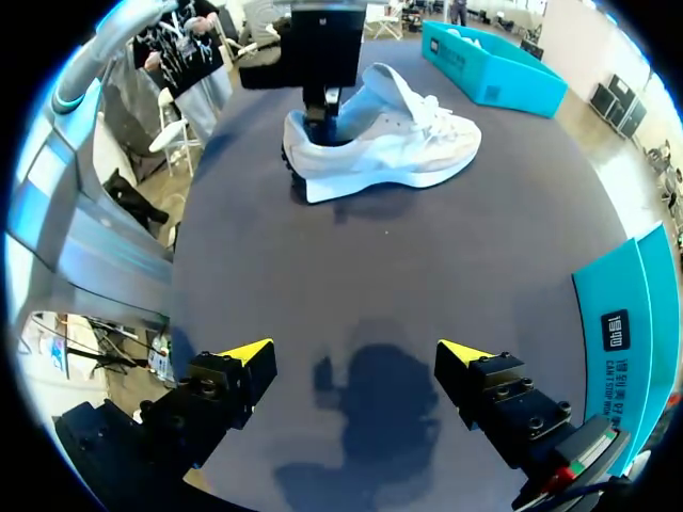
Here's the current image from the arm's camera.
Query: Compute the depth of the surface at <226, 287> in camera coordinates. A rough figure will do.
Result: 274 mm
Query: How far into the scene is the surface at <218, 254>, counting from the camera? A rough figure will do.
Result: 293 mm
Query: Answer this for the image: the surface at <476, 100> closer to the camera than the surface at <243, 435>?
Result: No
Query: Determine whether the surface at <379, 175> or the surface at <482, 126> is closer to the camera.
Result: The surface at <379, 175>
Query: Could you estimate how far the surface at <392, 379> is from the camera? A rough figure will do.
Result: 221 mm
